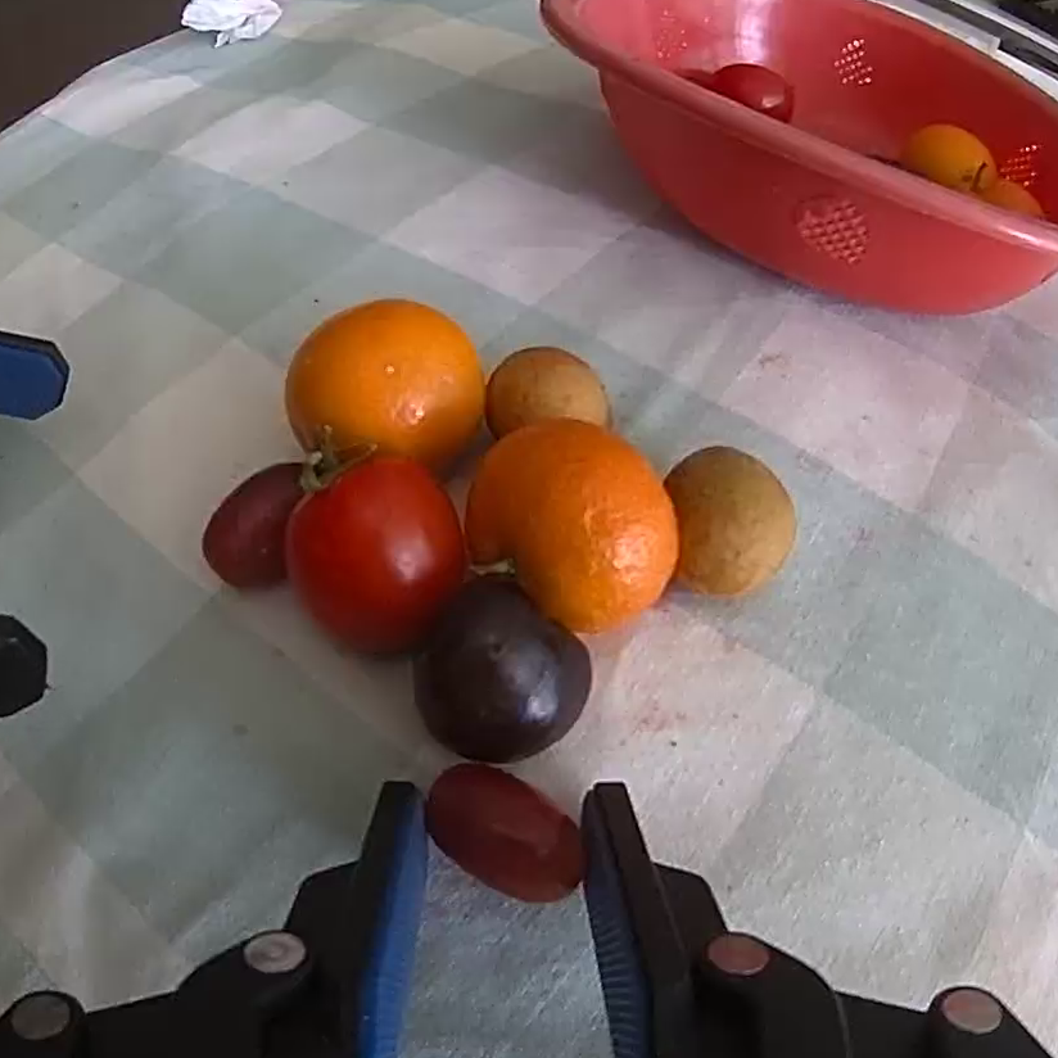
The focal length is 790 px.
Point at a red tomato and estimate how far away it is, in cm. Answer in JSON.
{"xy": [379, 559], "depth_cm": 12.4}
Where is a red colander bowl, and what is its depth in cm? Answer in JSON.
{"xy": [814, 199], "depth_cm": 15.1}
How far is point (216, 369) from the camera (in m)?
0.183
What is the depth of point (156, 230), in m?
0.217
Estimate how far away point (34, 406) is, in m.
0.150
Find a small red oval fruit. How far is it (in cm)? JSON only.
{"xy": [485, 819], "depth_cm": 11.5}
